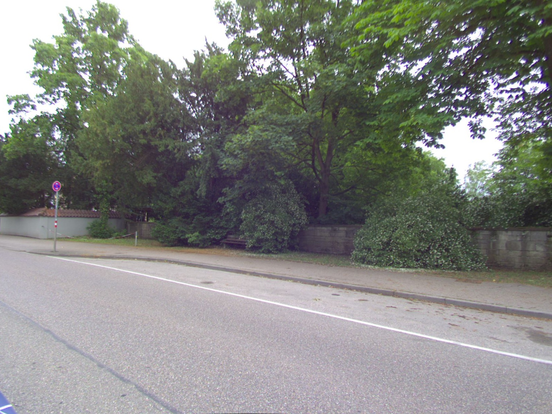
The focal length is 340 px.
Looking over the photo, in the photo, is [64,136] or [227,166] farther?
[64,136]

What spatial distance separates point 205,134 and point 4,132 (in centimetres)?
1605

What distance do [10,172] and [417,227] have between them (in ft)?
84.0

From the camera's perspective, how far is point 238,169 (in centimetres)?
1277

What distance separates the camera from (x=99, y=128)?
14561 mm

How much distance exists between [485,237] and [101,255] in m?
14.2

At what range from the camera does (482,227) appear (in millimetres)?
12405

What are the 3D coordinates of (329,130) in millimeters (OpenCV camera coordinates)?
(2122, -2966, 13871)

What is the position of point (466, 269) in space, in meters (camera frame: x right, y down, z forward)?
(5.71, 1.83, 10.89)

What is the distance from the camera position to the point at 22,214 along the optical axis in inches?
917

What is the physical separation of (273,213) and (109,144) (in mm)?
8002

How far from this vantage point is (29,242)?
1963 cm

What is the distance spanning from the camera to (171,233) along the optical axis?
17390mm

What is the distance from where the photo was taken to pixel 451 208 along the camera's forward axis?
446 inches

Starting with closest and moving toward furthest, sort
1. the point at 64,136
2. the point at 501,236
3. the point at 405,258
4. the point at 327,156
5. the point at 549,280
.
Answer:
the point at 549,280 < the point at 405,258 < the point at 501,236 < the point at 327,156 < the point at 64,136

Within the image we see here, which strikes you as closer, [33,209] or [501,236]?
[501,236]

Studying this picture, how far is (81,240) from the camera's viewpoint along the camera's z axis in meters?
21.2

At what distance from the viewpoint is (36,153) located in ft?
68.4

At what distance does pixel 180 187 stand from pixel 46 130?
9.96m

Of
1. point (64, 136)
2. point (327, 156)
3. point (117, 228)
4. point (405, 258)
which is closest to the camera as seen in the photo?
point (405, 258)

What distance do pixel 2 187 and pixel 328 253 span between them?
24.5m

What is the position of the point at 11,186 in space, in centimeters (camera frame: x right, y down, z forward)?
(-1760, -132, 2164)

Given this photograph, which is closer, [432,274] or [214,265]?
[432,274]
